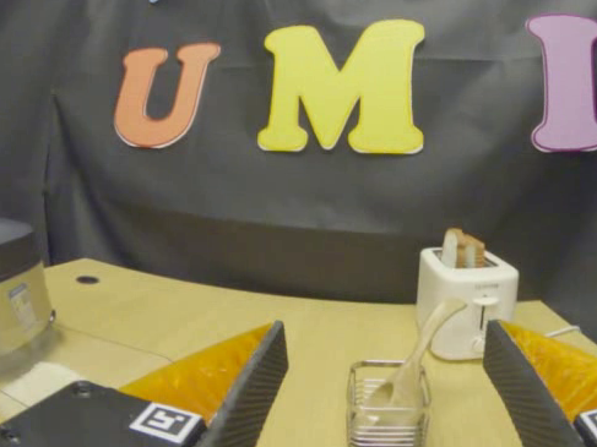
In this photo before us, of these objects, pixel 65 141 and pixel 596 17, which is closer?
pixel 596 17

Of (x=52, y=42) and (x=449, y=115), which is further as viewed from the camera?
(x=52, y=42)

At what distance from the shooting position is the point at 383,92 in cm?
73.5

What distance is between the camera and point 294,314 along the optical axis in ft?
2.458

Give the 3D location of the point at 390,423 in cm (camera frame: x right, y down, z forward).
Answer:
(7.4, 21.2, 32.6)

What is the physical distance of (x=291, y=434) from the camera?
1.216ft

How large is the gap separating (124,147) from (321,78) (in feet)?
1.844

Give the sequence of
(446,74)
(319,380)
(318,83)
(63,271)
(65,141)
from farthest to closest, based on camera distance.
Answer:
(65,141)
(63,271)
(318,83)
(446,74)
(319,380)

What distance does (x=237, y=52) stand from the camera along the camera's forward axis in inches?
34.10

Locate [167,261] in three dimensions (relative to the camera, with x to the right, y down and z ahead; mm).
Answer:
(-327, 110, 966)

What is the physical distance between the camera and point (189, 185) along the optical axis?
2.989 ft

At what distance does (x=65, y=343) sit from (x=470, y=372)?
593 millimetres

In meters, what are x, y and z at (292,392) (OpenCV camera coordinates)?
(-0.017, 0.237, 0.463)

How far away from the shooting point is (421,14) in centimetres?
69.4

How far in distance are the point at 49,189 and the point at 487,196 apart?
118.9 centimetres

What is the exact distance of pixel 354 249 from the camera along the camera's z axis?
0.787 metres

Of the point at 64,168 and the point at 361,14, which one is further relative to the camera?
the point at 64,168

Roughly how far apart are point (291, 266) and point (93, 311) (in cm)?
42.1

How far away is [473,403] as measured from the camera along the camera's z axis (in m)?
0.405

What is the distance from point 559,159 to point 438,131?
9.45 inches

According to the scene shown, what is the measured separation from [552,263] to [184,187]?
2.667 feet

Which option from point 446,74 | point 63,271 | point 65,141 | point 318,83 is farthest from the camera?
point 65,141

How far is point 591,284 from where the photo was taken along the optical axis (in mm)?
627
